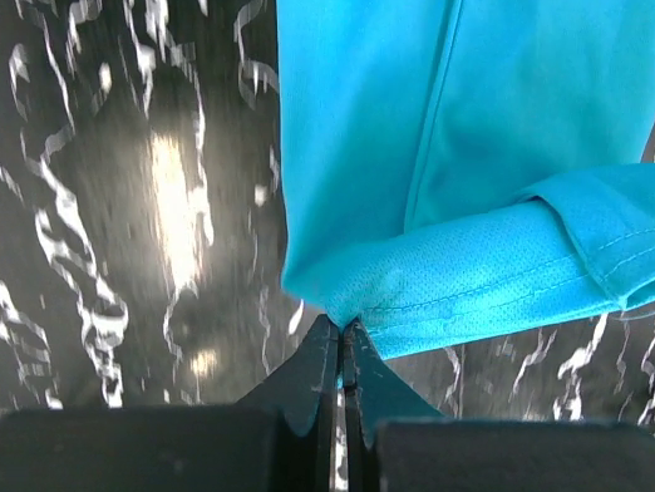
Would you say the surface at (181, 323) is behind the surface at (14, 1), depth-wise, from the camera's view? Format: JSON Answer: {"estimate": true}
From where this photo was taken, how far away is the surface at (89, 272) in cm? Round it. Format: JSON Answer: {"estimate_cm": 27}
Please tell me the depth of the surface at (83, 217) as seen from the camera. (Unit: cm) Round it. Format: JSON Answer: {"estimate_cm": 26}
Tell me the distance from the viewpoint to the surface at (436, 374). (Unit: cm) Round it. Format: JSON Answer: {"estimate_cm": 30}
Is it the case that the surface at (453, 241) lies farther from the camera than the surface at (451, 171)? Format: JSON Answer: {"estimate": false}
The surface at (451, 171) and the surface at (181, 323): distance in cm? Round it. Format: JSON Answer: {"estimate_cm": 17}
